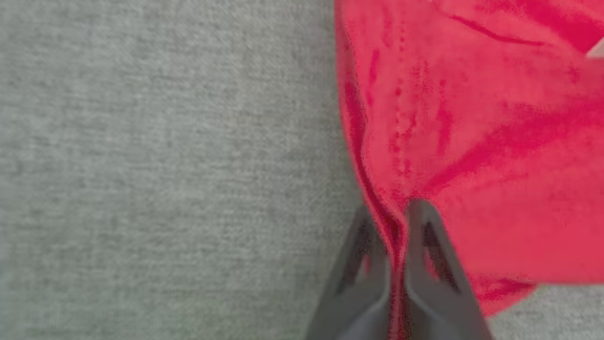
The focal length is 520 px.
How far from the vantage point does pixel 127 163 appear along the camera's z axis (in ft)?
0.377

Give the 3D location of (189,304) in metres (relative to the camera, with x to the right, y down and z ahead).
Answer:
(-0.022, 0.028, 0.110)

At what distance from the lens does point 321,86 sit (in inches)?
4.75

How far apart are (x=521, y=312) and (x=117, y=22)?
113 mm

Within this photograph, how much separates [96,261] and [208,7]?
0.196 ft

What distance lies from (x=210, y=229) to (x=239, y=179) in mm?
12

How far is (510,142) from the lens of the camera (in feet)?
0.390

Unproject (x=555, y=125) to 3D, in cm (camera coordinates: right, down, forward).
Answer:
(6.4, -1.2, 12.1)

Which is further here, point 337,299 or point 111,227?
point 111,227

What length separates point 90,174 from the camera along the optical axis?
11.4cm

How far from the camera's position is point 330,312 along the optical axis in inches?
2.97

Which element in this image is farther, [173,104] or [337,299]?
[173,104]

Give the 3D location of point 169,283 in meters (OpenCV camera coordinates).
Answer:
(-0.026, 0.023, 0.111)

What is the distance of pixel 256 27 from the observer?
4.84 inches

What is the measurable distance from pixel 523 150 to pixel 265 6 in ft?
0.232

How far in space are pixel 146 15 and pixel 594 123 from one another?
111 mm

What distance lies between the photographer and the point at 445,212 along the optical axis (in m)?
0.112

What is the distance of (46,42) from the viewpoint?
120 millimetres

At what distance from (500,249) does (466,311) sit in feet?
0.157

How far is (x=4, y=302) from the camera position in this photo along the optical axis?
0.357 feet
